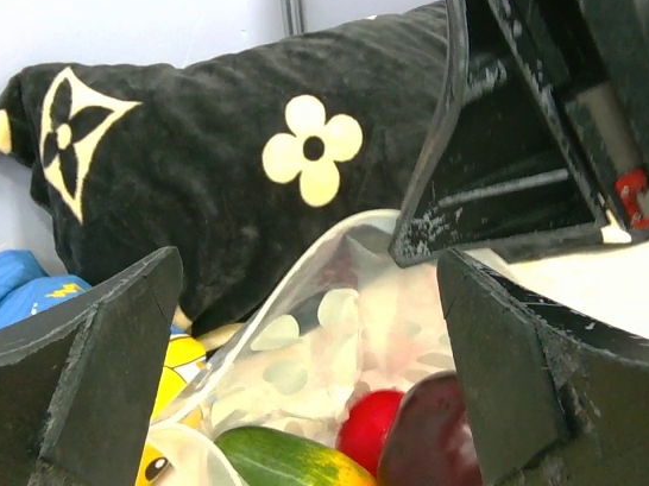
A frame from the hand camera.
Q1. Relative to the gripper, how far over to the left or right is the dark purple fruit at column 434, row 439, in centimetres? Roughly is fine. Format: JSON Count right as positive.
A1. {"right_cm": 7}

